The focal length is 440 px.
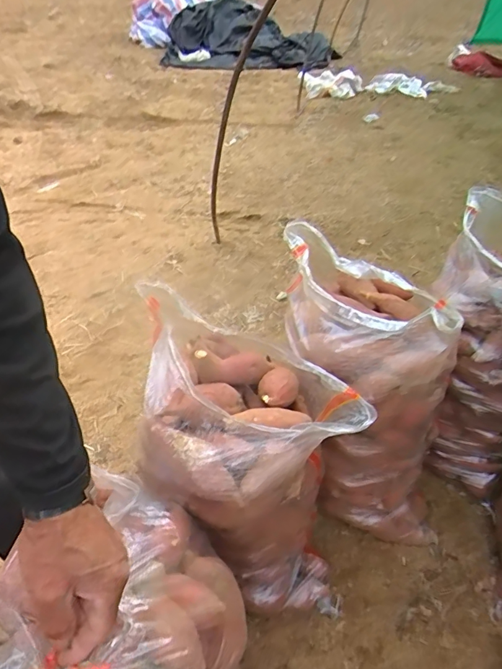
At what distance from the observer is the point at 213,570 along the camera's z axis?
539mm

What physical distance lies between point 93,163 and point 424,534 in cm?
240.4

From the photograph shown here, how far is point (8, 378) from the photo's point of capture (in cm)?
34.2

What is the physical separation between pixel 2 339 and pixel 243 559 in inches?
21.50

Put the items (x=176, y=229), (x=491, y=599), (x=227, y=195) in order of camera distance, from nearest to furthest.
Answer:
1. (x=491, y=599)
2. (x=176, y=229)
3. (x=227, y=195)

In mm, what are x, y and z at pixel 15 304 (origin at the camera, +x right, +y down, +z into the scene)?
(-186, -24, 345)

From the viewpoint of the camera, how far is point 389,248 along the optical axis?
176.7cm

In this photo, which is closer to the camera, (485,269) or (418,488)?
(485,269)

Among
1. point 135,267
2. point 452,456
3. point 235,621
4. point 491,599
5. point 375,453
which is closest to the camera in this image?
point 235,621

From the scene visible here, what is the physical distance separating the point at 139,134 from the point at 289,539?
256.2cm

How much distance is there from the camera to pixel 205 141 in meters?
2.51

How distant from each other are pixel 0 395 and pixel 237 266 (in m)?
1.39

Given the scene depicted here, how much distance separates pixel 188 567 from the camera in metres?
0.53

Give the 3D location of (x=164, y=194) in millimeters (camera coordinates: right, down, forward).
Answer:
(-417, -674, 2114)

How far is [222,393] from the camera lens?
0.63 m

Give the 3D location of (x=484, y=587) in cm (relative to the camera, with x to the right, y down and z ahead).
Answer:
(48.6, 52.5, 91.0)

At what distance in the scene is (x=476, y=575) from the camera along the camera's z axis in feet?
3.04

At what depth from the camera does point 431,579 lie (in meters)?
0.93

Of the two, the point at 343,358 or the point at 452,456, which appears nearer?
the point at 343,358

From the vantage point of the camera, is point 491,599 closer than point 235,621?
No

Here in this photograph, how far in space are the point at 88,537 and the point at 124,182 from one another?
223.9cm

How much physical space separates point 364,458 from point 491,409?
11.32 inches

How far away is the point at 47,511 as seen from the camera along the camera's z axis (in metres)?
0.37
